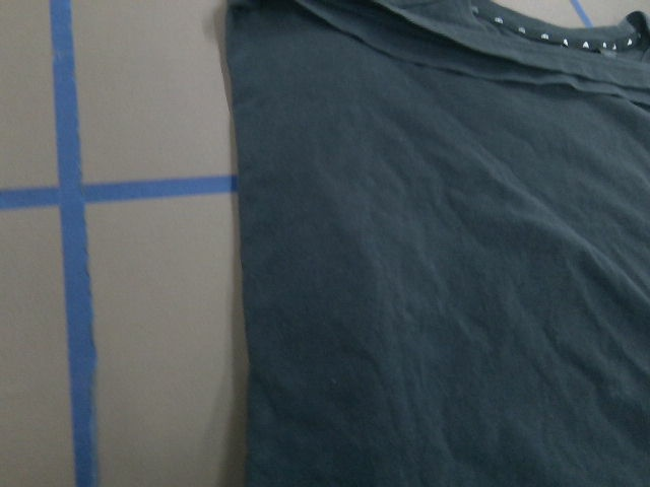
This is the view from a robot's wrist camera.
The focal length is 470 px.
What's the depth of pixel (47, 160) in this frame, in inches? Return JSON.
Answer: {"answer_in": 8.2}
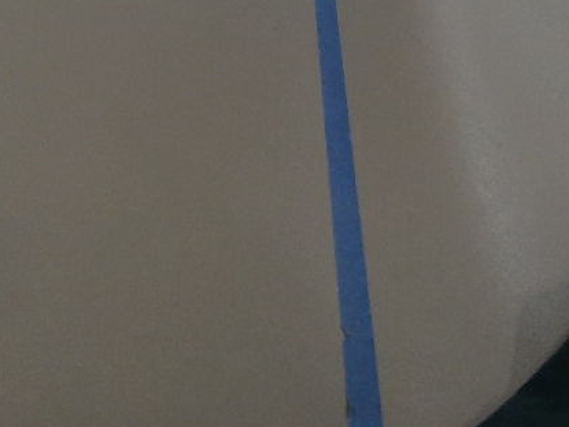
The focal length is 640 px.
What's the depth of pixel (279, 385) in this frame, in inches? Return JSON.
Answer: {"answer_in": 7.5}
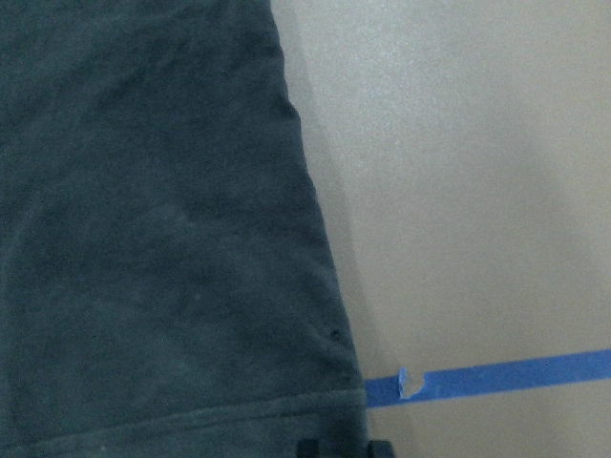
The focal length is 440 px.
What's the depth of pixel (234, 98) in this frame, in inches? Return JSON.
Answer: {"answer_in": 7.7}
